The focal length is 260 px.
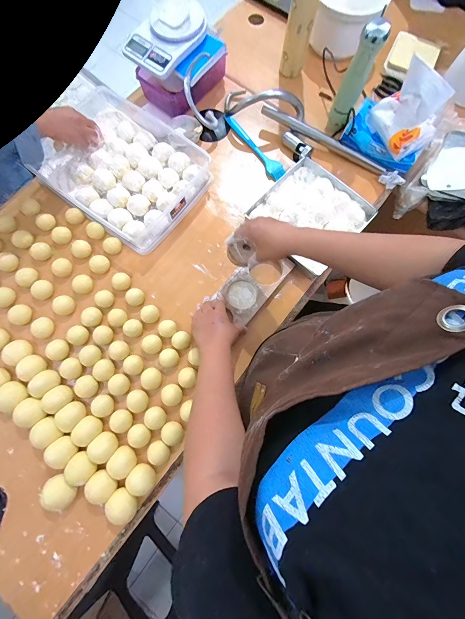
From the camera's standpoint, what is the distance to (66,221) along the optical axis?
639 mm

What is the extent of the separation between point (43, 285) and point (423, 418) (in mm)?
707

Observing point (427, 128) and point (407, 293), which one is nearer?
point (407, 293)

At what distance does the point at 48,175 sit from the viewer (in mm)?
641

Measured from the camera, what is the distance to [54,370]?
0.554 meters

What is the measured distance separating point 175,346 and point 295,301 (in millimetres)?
285

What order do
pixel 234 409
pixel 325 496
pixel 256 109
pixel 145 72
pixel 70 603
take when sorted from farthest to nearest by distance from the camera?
pixel 256 109 → pixel 145 72 → pixel 70 603 → pixel 234 409 → pixel 325 496

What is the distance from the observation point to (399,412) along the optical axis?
6.64 inches

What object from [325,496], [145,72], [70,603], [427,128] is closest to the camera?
[325,496]

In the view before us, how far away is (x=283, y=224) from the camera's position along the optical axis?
0.441 meters

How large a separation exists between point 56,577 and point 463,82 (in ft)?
4.990

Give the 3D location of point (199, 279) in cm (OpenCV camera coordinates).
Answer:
(-7.7, -7.1, 61.3)

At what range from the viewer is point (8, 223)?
0.624m

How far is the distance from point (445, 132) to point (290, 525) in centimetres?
90.5

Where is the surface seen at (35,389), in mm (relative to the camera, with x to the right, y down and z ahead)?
(-401, 162, 530)

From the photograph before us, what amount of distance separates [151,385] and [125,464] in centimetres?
15.5

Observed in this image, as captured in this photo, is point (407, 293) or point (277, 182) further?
point (277, 182)

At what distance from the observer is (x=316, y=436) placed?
17.4 cm

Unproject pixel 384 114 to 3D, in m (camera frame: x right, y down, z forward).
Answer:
(0.349, -0.449, 0.599)

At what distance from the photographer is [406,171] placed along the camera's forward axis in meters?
0.642

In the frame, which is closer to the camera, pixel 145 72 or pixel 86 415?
pixel 86 415

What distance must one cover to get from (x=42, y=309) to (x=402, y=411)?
688 mm

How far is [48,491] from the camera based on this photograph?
483 millimetres
